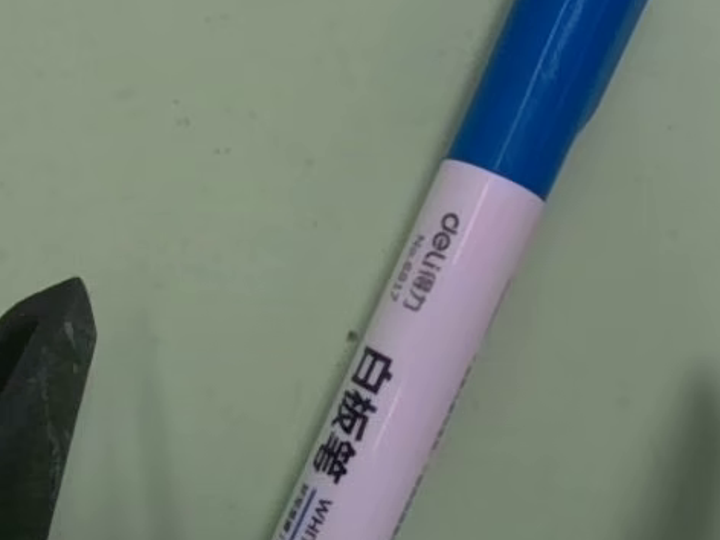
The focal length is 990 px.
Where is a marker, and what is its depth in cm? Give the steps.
Pixel: (362, 476)
Opposite edges: (349, 369), (449, 414)
Apparent size = sqrt((449 - 349)**2 + (414 - 369)**2) = 110 px
True size ~ 1.5 cm
Distance = focal length * true size / apparent size = 990 * 1.5 / 110 = 13.5 cm
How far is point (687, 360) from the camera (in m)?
0.149
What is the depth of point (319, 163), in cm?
14.5
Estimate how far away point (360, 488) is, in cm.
13.4
